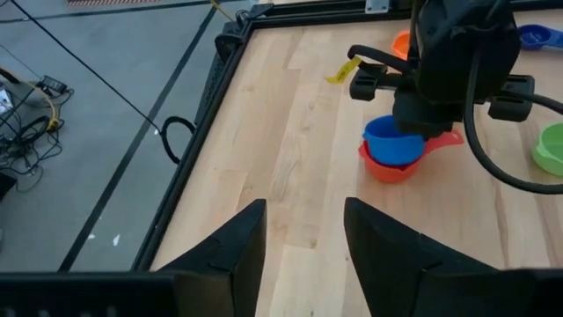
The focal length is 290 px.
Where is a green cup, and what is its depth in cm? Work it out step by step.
Position in the image: (548, 151)
Opposite edges: (547, 127), (547, 171)
Apparent size = 171 − 127 = 44 px
Physical size ≈ 6.1 cm
Depth = focal length × physical size / apparent size = 290 × 6.1 / 44 = 40.2 cm
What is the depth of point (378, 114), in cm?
51.4
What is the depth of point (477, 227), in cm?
37.7
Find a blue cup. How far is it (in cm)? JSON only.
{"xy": [396, 146], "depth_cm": 37.1}
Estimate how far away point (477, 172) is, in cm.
41.6
